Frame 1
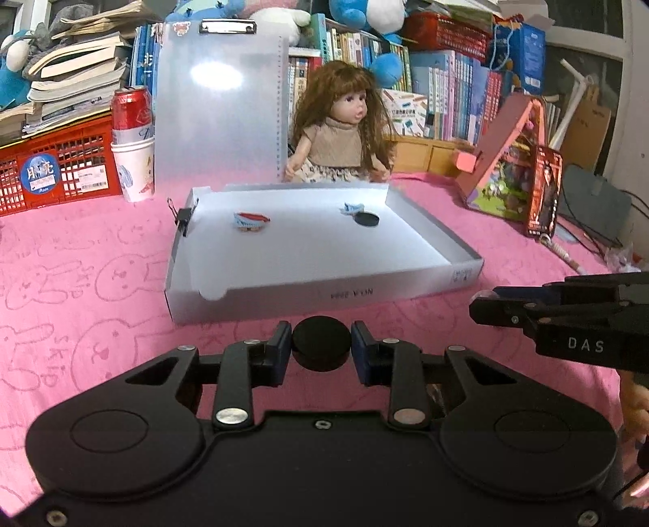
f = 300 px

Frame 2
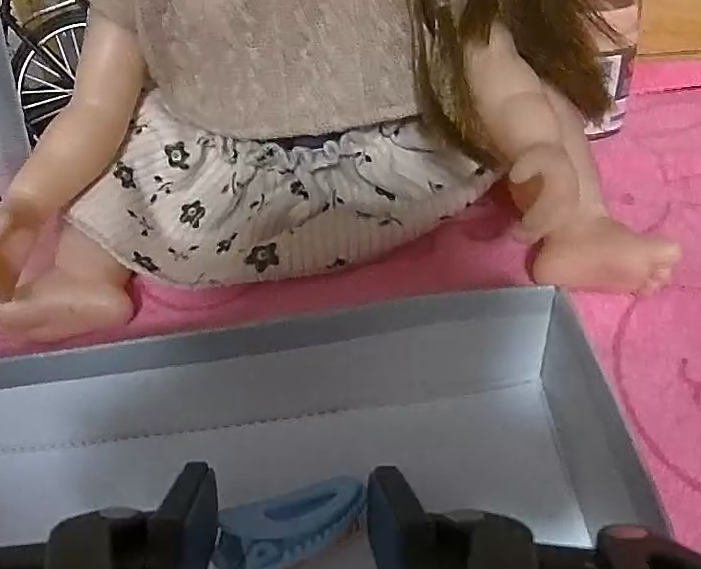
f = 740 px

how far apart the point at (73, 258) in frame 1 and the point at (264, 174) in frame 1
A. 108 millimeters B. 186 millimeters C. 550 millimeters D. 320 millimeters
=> D.
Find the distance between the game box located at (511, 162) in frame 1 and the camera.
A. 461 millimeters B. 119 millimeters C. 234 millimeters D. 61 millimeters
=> A.
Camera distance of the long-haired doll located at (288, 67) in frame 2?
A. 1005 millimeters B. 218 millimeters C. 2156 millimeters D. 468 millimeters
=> B.
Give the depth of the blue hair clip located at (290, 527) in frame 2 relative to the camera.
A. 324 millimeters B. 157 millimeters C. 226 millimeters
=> B.
